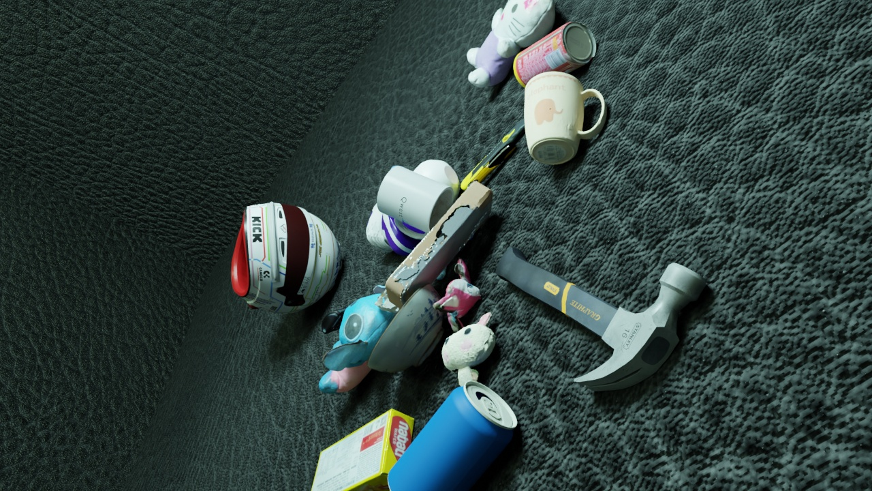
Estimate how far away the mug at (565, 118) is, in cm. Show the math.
Opposite edges: (558, 71), (558, 164)
Actual size ≈ 12.6 cm
Size in the image = 164 - 71 = 93 px
Focal length ≈ 630 px
Distance from the camera = focal length · actual size / size in the image = 630 · 12.6 / 93 = 85.4 cm
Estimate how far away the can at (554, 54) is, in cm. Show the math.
Opposite edges: (514, 74), (593, 35)
Actual size ≈ 13.8 cm
Size in the image = √((593 - 514)² + (74 - 35)²) = 88 px
Distance from the camera = focal length · actual size / size in the image = 630 · 13.8 / 88 = 98.8 cm
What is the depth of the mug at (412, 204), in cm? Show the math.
Opposite edges: (447, 164), (396, 225)
Actual size ≈ 13.2 cm
Size in the image = √((447 - 396)² + (225 - 164)²) = 80 px
Distance from the camera = focal length · actual size / size in the image = 630 · 13.2 / 80 = 104.0 cm
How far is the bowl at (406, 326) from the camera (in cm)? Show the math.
Opposite edges: (431, 286), (375, 370)
Actual size ≈ 14.2 cm
Size in the image = √((431 - 375)² + (370 - 286)²) = 101 px
Distance from the camera = focal length · actual size / size in the image = 630 · 14.2 / 101 = 88.6 cm
